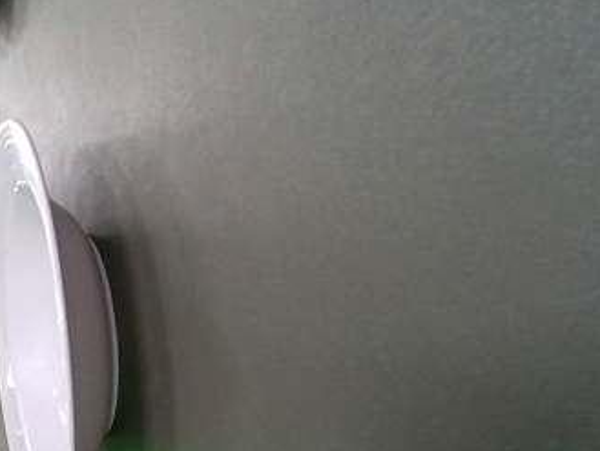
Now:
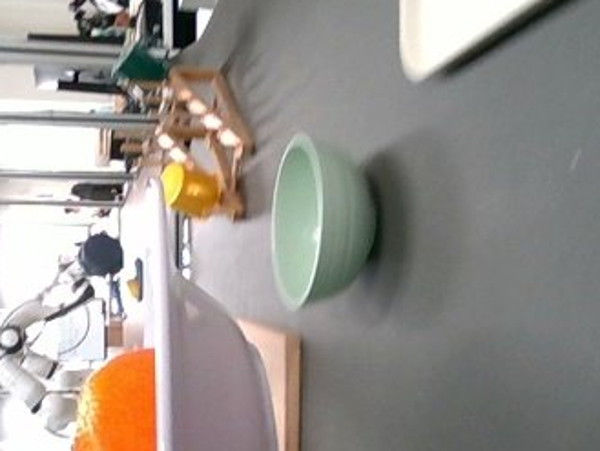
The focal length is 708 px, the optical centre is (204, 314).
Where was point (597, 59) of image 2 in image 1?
out of view
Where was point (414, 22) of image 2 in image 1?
out of view
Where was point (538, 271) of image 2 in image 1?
out of view
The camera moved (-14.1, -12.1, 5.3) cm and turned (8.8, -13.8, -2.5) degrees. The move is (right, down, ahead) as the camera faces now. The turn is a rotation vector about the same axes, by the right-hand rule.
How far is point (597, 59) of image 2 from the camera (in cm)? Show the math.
In image 1: out of view, so can't triangulate
Depth: about 30.2 cm
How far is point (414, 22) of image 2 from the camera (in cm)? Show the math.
In image 1: out of view, so can't triangulate
Depth: about 46.0 cm
